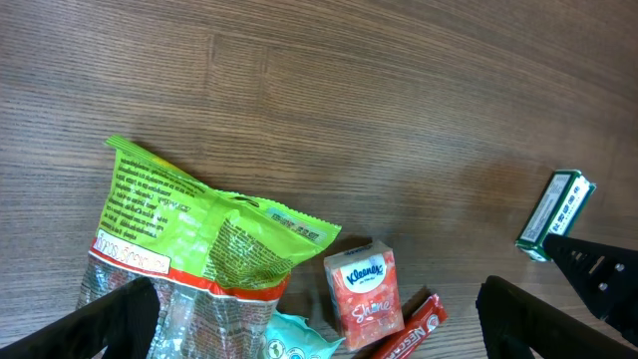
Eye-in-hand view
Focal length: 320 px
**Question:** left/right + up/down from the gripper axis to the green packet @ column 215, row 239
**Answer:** 5.9 cm left / 4.0 cm down

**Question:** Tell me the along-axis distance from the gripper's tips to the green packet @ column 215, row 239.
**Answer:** Roughly 8.0 cm

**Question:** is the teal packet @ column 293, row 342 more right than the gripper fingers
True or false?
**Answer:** False

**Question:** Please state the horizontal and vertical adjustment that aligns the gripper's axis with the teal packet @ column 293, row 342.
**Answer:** 1.8 cm left / 13.5 cm down

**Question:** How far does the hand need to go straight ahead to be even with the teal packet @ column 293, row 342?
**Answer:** Roughly 8.6 cm

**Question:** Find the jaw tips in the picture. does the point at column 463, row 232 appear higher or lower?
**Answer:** Higher

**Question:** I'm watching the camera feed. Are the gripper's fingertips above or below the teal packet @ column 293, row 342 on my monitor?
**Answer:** Above

